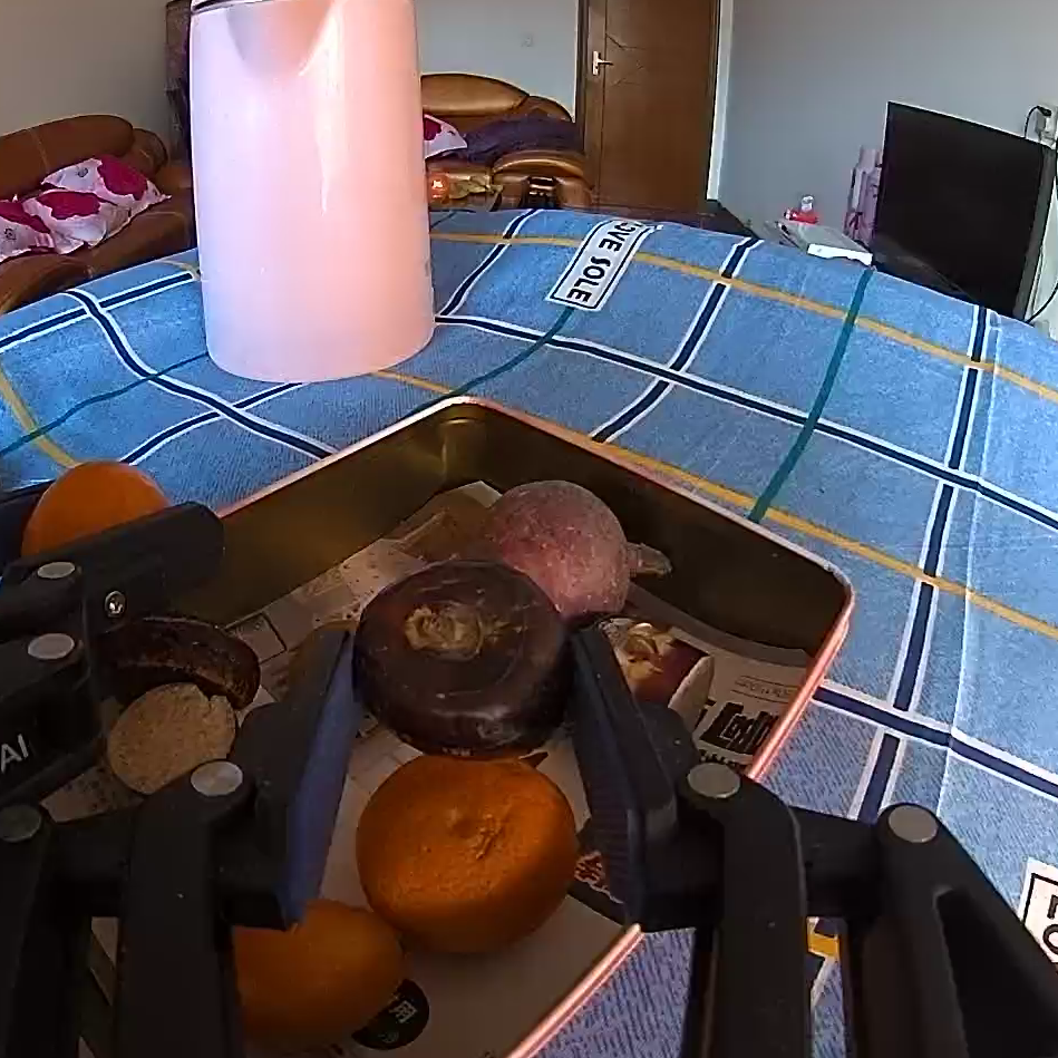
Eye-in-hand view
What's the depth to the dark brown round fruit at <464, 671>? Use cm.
10.8 centimetres.
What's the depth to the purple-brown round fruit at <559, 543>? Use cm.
17.7 centimetres.
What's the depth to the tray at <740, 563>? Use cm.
18.6 centimetres.
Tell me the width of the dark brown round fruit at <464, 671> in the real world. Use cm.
3.6 centimetres.
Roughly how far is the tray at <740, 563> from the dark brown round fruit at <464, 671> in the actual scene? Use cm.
11.2 centimetres.
